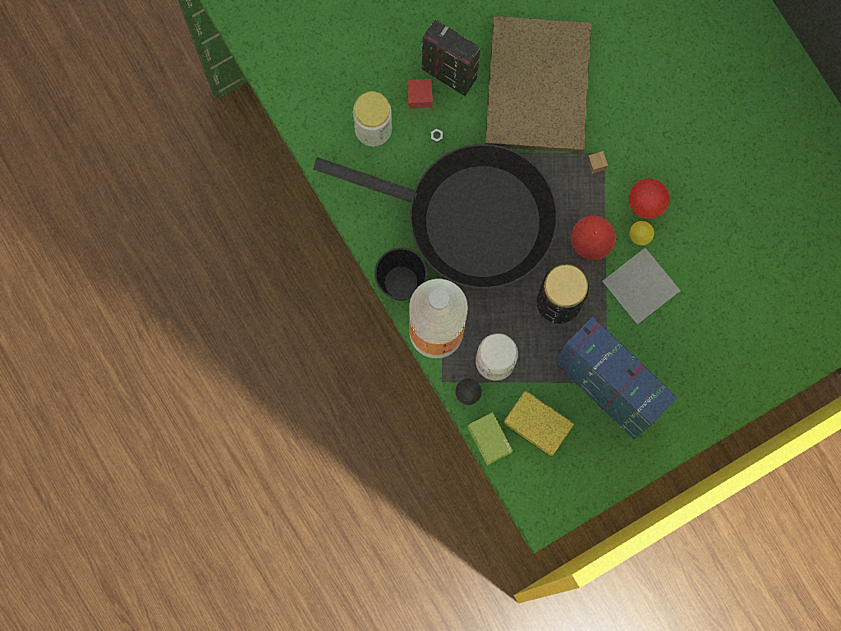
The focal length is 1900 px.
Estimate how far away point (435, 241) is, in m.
3.108
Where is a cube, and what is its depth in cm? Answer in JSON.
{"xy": [597, 162], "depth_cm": 311.0}
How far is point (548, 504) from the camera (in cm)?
304.4
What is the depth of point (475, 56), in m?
2.998
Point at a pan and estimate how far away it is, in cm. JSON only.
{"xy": [474, 213], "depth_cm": 311.7}
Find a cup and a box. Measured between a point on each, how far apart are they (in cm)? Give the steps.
Cup: pixel (400, 273), depth ≈ 310.0 cm
Box: pixel (538, 84), depth ≈ 313.3 cm
Gap across the image ≈ 38.6 cm
Depth gap = 313.3 - 310.0 = 3.3 cm
Straight-line distance = √(gap across the image² + depth gap²) = √(38.6² + 3.3²) = 38.7 cm
